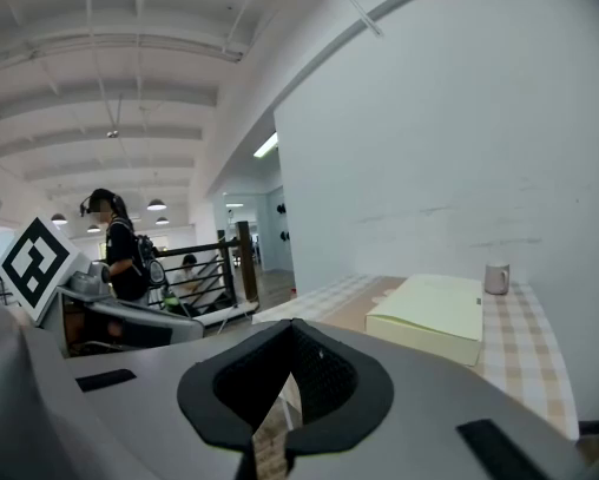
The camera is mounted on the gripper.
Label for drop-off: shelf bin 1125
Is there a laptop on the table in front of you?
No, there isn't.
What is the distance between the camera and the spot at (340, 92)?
83.9 centimetres.
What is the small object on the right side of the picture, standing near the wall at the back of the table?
A mug.
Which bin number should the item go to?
Bin 1125.
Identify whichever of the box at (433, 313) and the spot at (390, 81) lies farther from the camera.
The spot at (390, 81).
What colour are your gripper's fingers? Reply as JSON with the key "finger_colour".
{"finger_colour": "black"}
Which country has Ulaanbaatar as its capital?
Mongolia.
